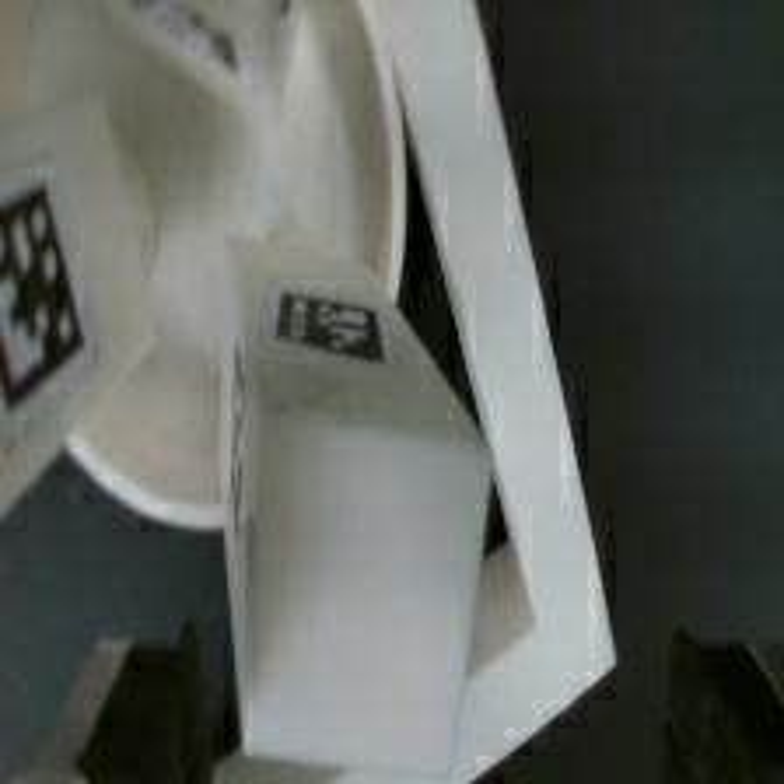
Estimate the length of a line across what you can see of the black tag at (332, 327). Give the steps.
True span ≈ 1.9 cm
Opposite edges: (282, 318), (378, 336)
Apparent span = sqrt((378 - 282)^2 + (336 - 318)^2) = 98 px
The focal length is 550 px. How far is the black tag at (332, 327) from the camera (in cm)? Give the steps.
Depth = focal length * true span / apparent span = 550 * 1.9 / 98 = 10.7 cm
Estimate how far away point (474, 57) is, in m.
0.13
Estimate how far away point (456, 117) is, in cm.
13.5
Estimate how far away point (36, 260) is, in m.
0.11
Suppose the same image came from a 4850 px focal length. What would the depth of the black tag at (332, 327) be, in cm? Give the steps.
Depth = focal length * true span / apparent span = 4850 * 1.9 / 98 = 94.0 cm
